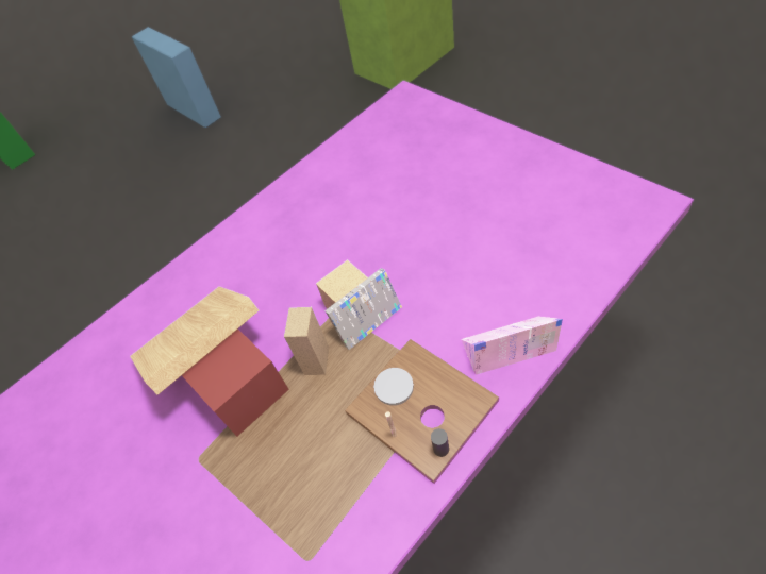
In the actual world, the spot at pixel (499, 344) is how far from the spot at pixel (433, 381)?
100 millimetres
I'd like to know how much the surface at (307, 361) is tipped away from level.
90°
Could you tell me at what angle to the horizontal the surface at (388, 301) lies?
70°
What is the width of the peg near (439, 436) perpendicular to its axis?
19 millimetres
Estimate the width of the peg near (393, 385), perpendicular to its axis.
51 millimetres
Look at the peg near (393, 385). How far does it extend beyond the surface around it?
7 millimetres
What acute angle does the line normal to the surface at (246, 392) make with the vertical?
89°
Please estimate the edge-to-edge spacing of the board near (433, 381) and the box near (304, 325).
63 millimetres
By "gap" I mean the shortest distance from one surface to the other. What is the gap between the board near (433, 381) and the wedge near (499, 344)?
12 millimetres
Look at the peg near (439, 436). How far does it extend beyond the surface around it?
39 millimetres
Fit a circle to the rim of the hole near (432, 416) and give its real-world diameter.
30 millimetres
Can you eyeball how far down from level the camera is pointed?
53°
